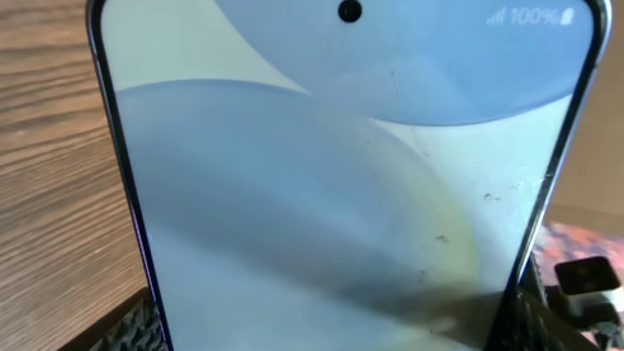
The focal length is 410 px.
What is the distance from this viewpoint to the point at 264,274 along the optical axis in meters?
0.080

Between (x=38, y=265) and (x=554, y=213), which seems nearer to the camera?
(x=38, y=265)

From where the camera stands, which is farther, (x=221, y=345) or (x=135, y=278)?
(x=135, y=278)

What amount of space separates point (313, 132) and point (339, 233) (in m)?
0.021

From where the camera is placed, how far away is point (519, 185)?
7.0cm

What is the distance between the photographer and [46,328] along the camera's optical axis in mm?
206

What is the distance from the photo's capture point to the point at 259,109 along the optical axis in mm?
63

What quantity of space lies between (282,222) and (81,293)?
0.195 metres

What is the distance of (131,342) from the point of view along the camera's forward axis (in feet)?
0.258

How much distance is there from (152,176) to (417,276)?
0.052 metres

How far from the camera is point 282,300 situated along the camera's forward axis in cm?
8.4

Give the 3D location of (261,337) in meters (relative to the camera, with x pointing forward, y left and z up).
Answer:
(0.089, 0.011, -0.035)

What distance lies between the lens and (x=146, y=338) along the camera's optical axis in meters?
0.085

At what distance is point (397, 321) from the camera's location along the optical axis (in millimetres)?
86

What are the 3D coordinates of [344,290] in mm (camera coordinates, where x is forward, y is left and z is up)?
(82, -6, -23)

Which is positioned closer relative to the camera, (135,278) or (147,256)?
(147,256)

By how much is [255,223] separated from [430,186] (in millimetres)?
31

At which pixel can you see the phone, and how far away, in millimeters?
(339, 190), 71 millimeters
